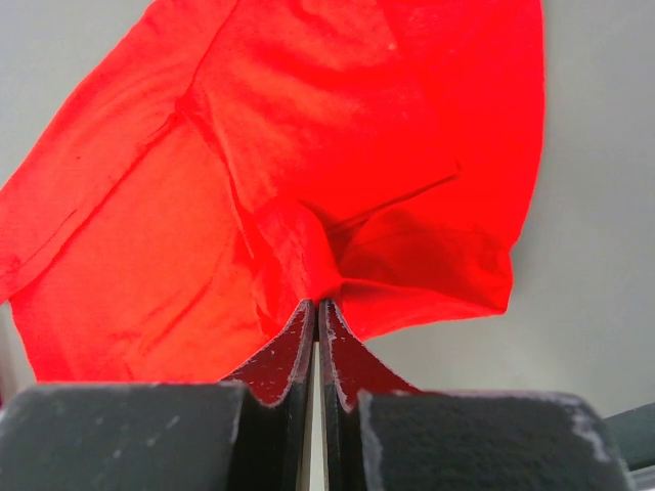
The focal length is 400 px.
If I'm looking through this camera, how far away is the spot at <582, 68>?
around 21.4 centimeters
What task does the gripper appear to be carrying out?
Picking up or folding a cloth
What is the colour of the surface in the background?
Light grey
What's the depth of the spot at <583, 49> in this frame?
around 21.3 centimeters
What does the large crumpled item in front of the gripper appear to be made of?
Thin fabric
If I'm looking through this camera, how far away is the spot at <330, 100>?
around 27.5 centimeters
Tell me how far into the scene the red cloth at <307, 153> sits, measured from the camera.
around 28.5 centimeters
